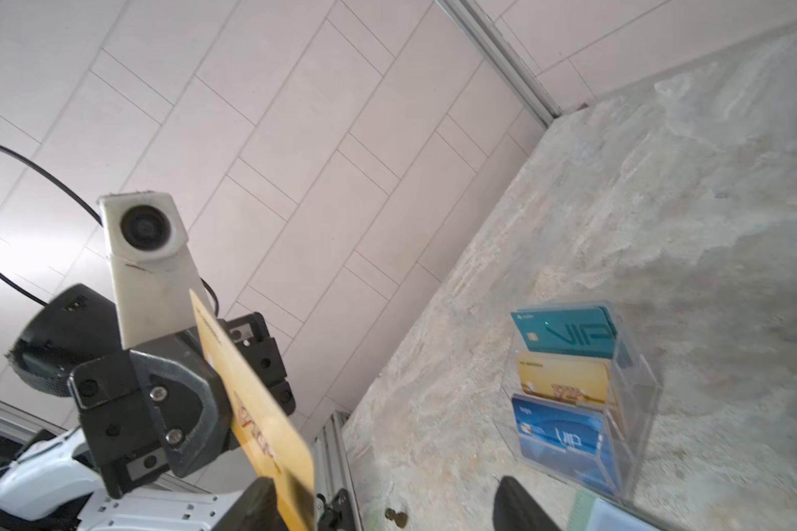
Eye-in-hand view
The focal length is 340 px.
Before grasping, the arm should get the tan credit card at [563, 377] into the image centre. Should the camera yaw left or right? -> right
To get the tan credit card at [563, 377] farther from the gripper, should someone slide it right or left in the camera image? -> right
